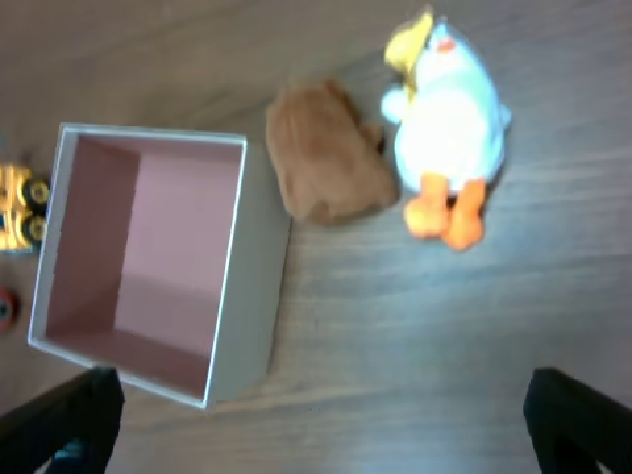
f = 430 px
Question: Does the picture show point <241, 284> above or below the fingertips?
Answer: Above

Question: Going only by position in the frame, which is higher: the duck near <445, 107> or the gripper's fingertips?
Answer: The duck near <445, 107>

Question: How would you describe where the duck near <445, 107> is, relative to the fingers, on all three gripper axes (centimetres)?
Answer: Right 8.1 centimetres / up 3.2 centimetres / forward 21.3 centimetres

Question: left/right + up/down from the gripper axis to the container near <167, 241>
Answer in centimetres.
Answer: Left 15.4 centimetres / down 11.4 centimetres

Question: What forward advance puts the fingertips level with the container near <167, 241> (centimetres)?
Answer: 31.8 centimetres

